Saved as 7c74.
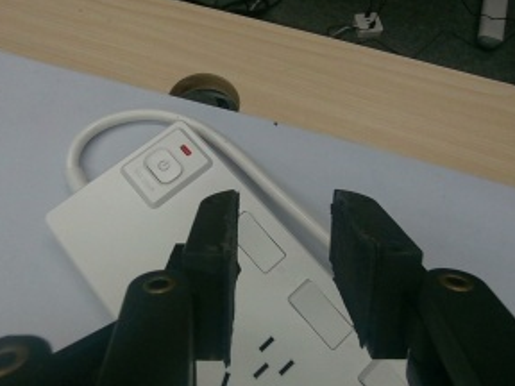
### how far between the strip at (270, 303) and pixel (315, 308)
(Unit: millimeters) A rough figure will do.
20 millimeters

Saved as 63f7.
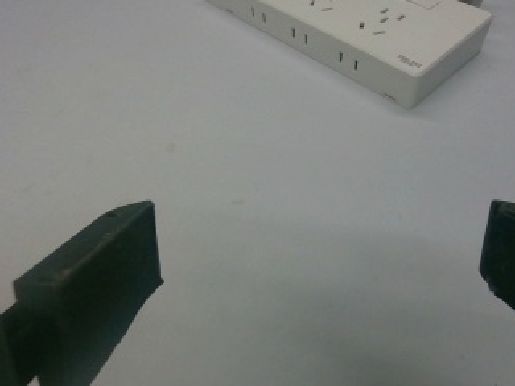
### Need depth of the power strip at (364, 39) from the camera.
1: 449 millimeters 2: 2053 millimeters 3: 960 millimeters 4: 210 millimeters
4

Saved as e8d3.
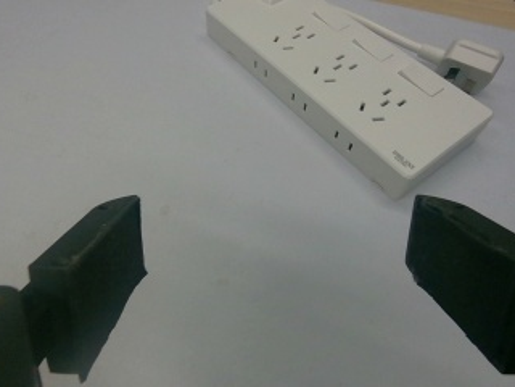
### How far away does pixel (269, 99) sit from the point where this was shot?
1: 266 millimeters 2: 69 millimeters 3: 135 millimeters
1

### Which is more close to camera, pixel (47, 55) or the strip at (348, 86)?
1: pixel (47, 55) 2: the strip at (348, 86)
2

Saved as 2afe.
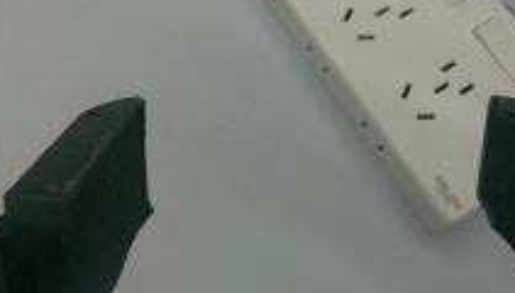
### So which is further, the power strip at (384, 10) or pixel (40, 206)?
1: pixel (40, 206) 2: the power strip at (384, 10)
2

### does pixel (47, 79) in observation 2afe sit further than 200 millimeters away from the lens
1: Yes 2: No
1

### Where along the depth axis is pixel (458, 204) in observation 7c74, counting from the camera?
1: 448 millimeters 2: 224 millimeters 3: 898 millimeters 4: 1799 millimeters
2

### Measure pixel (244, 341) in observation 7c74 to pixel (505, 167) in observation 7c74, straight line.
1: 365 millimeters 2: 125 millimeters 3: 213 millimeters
3

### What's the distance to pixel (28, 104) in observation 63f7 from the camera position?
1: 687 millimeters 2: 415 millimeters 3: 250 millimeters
3

